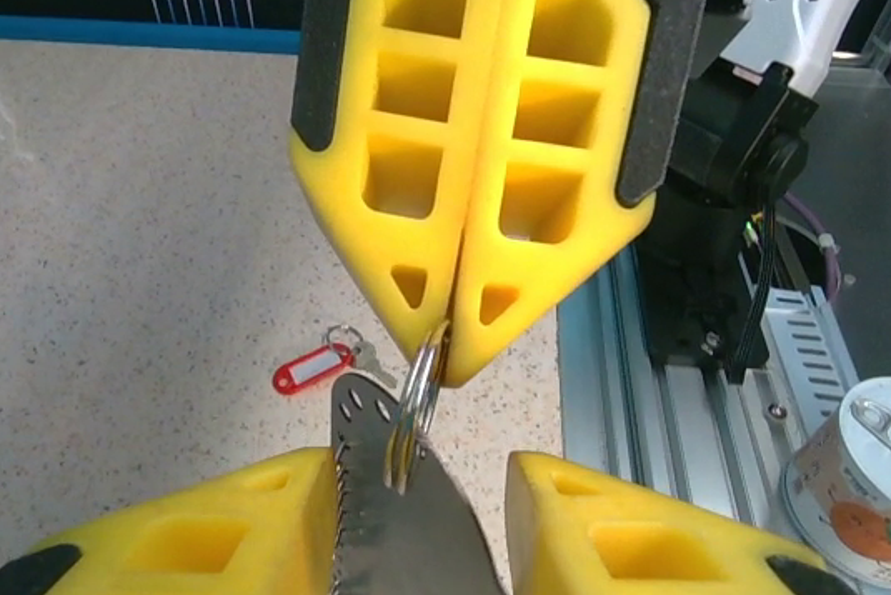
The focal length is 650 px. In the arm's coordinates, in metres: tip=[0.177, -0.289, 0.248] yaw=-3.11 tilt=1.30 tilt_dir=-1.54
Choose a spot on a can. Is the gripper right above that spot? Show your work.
Can: pixel (880, 489)
Spot straight below the gripper: (421, 485)
Gap right in the picture ~ 0.191 m
Gap up in the picture ~ 0.087 m
Picture right, in the arm's axes = (cos(yaw), sin(yaw)) = (cos(-3.11), sin(-3.11)) = (-1.000, -0.032)
Picture up, in the arm's axes = (-sin(yaw), cos(yaw)) = (0.032, -1.000)
Move = gap right * picture right + gap up * picture up = 0.191 * (-1.000, -0.032) + 0.087 * (0.032, -1.000) = (-0.188, -0.093) m
Target = tip + move = (0.177, -0.289) + (-0.188, -0.093) = (-0.011, -0.382) m
Distance to move = sqrt((-0.188)**2 + (-0.093)**2) = 0.210 m
Lined up (within 0.02 m)? 0.210 >= 0.02, so no
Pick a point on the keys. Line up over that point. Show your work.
Keys: pixel (310, 372)
Spot straight below the gripper: (421, 485)
Gap right in the picture ~ -0.068 m
Gap up in the picture ~ 0.188 m
Picture right, in the arm's axes = (cos(yaw), sin(yaw)) = (cos(-3.11), sin(-3.11)) = (-1.000, -0.032)
Picture up, in the arm's axes = (-sin(yaw), cos(yaw)) = (0.032, -1.000)
Move = gap right * picture right + gap up * picture up = -0.068 * (-1.000, -0.032) + 0.188 * (0.032, -1.000) = (0.074, -0.186) m
Target = tip + move = (0.177, -0.289) + (0.074, -0.186) = (0.251, -0.475) m
Distance to move = sqrt(0.074**2 + (-0.186)**2) = 0.200 m
Lined up to begin with (within 0.02 m)? 0.200 >= 0.02, so no
